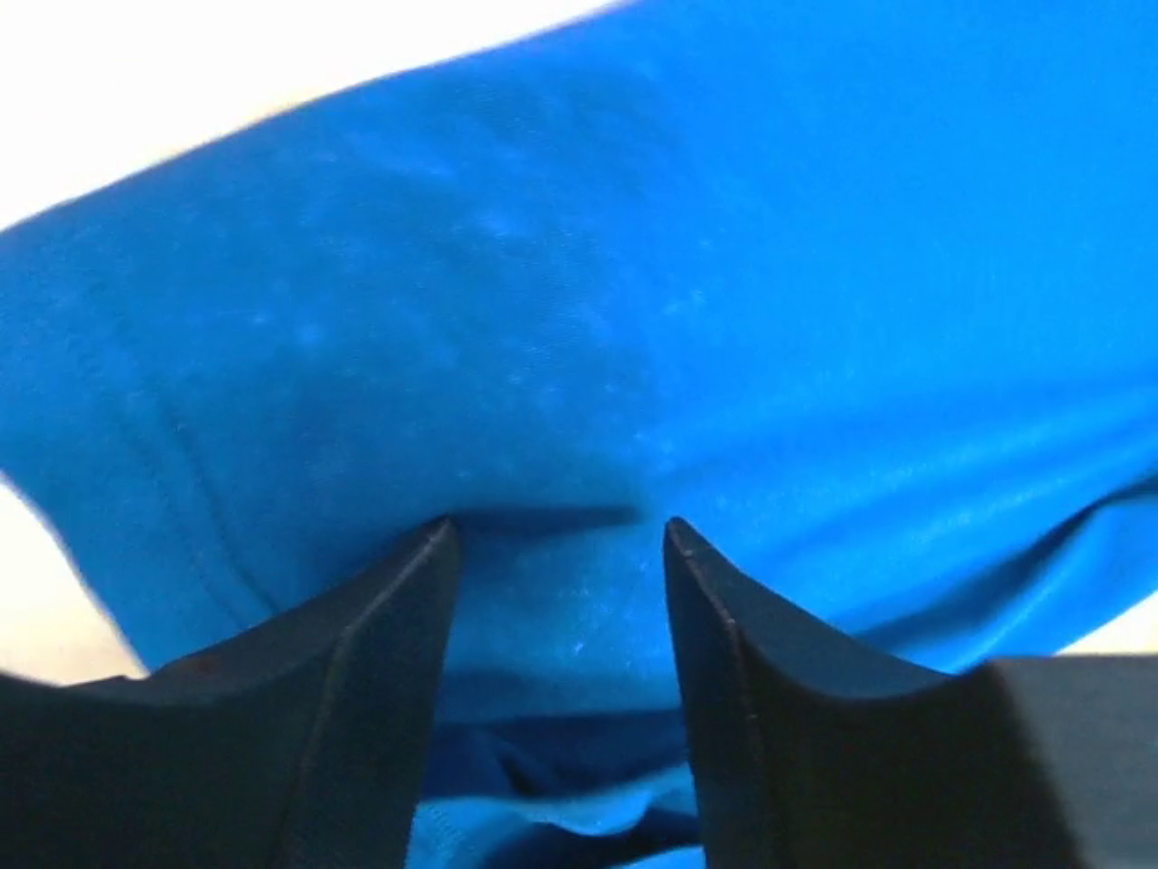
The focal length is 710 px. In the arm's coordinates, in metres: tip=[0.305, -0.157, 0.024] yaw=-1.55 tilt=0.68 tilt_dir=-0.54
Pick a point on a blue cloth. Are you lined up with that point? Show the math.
Blue cloth: pixel (793, 276)
Going straight down, the gripper lands at: (535, 512)
Offset right in the image ≈ 0.063 m
Offset up in the image ≈ 0.050 m
Image right, in the arm's axes = (cos(yaw), sin(yaw)) = (cos(-1.55), sin(-1.55)) = (0.021, -1.000)
Image up, in the arm's axes = (-sin(yaw), cos(yaw)) = (1.000, 0.021)
Move = offset right × image right + offset up × image up = 0.063 × (0.021, -1.000) + 0.050 × (1.000, 0.021) = (0.051, -0.062) m
New position = tip + move = (0.305, -0.157) + (0.051, -0.062) = (0.356, -0.219) m
Distance to move = √(0.051² + (-0.062)²) = 0.080 m
Lined up (within 0.02 m)? 0.080 ≥ 0.02, so no
